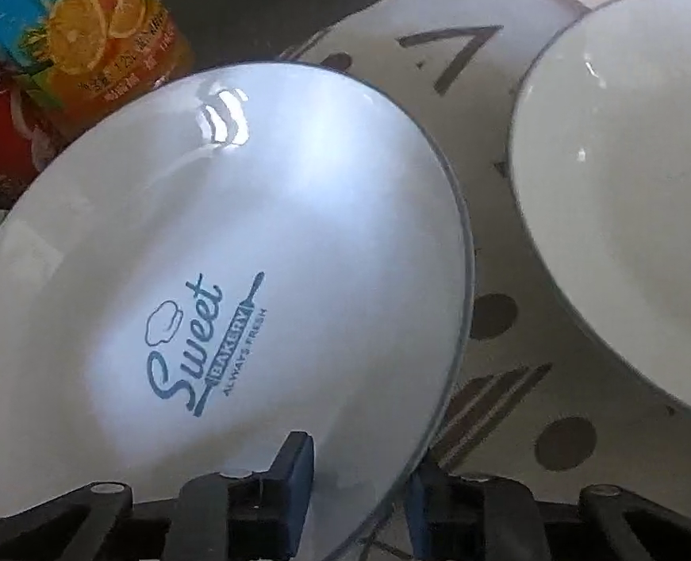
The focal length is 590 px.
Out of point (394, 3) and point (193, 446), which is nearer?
point (193, 446)

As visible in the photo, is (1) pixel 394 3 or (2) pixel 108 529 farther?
(1) pixel 394 3

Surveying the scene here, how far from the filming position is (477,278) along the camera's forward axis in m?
0.19

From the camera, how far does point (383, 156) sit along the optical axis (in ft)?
0.57

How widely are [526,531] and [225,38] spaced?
0.29 m

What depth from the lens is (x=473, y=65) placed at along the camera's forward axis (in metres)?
0.24

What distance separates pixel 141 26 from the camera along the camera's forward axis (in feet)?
0.84

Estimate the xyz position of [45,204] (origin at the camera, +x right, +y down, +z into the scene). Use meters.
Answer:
(-0.131, -0.035, 0.235)

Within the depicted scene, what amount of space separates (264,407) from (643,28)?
0.19 m

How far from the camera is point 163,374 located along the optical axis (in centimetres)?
20.4

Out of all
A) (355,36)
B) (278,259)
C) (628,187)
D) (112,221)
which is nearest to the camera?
(628,187)

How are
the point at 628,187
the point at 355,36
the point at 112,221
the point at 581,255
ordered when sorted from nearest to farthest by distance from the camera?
the point at 581,255 → the point at 628,187 → the point at 112,221 → the point at 355,36

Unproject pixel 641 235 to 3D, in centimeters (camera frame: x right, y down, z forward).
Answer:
(9.8, -1.6, 17.9)

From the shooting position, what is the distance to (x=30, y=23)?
216 millimetres

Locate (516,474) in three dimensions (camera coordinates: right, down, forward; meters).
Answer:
(0.049, 0.055, 0.157)

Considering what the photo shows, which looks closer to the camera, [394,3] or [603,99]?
[603,99]

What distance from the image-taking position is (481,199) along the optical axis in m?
0.21

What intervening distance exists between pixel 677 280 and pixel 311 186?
12.8 cm

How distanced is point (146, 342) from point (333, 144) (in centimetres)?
10.3

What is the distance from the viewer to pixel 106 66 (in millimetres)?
249

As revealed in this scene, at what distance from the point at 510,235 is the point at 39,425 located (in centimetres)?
18.3

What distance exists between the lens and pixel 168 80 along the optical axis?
27.8 cm

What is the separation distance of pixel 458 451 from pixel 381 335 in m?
0.04
